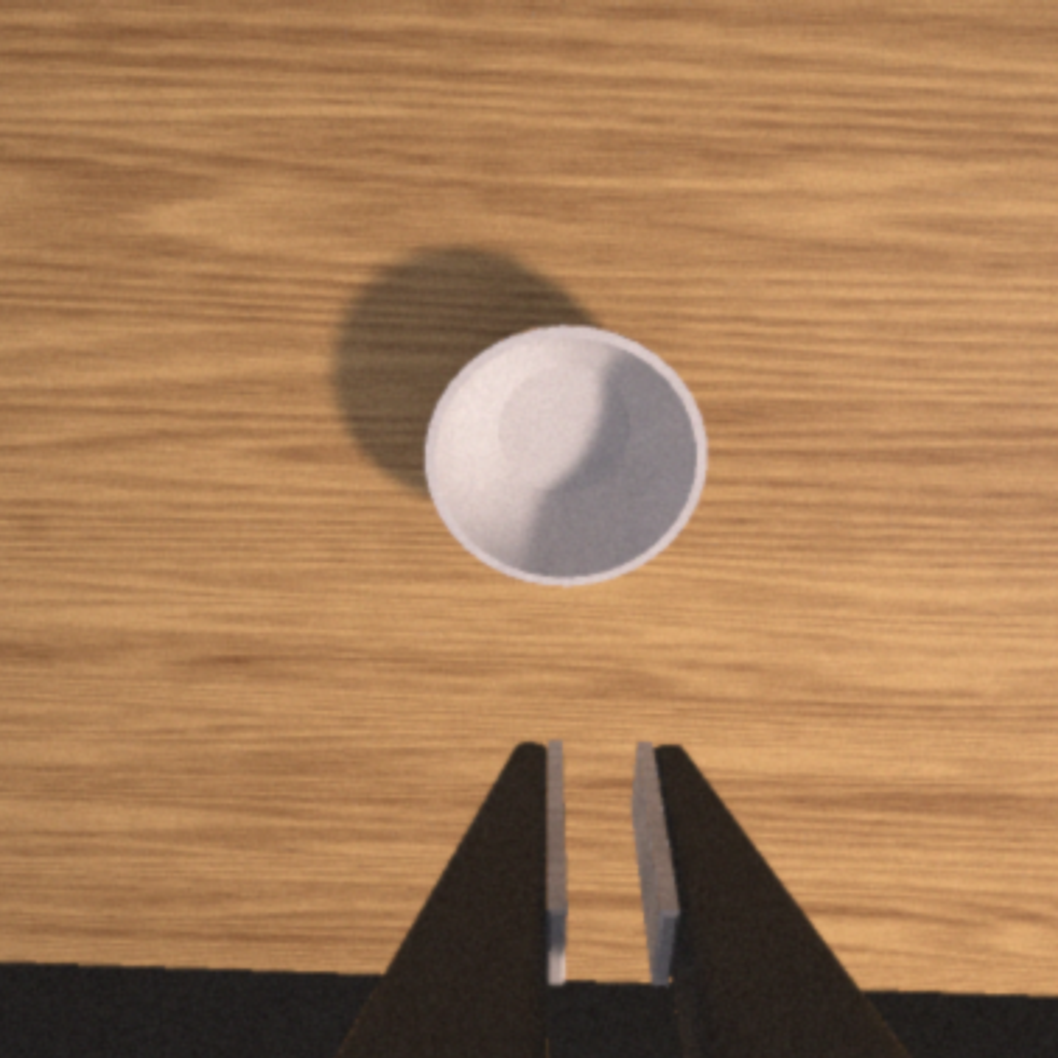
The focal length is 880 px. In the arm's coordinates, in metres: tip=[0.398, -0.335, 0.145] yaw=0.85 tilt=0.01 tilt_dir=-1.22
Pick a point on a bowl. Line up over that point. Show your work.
Bowl: at (566, 454)
Going straight down, the gripper lands at: (570, 401)
Gap right in the image ≈ -0.001 m
Gap up in the image ≈ -0.018 m
Image right, in the arm's axes = (cos(yaw), sin(yaw)) = (cos(0.85), sin(0.85)) = (0.660, 0.751)
Image up, in the arm's axes = (-sin(yaw), cos(yaw)) = (-0.751, 0.660)
Move = gap right · image right + gap up · image up = -0.001 · (0.660, 0.751) + (-0.018) · (-0.751, 0.660) = (0.013, -0.013) m
New position = tip + move = (0.398, -0.335) + (0.013, -0.013) = (0.411, -0.348) m
Length of the move = √(0.013² + (-0.013)²) = 0.018 m
Lined up before moving (within 0.02 m)? 0.018 < 0.02, so yes
